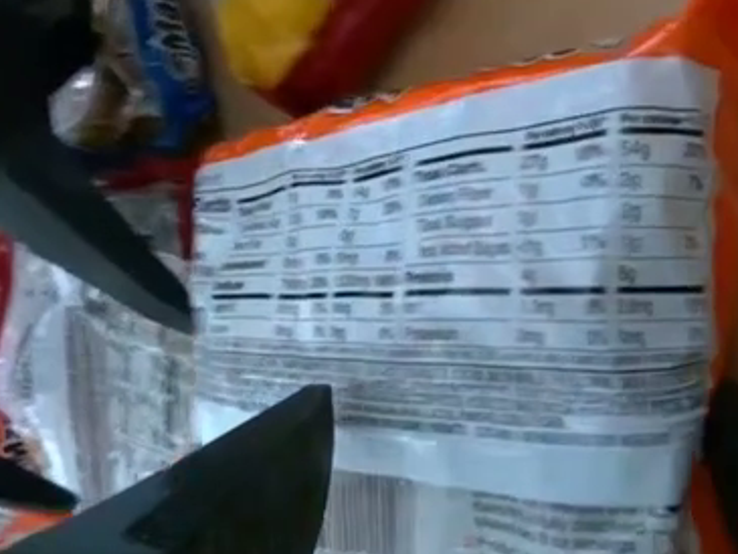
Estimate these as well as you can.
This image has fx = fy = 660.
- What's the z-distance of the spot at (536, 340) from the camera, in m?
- 0.092 metres.
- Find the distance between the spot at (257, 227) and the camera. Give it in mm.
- 139 millimetres.
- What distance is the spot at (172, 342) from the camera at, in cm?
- 17.9 centimetres.
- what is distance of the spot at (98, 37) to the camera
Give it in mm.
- 203 millimetres.
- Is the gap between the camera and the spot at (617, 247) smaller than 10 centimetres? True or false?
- True.
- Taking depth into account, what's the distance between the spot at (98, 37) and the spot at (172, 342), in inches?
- 3.7 inches.
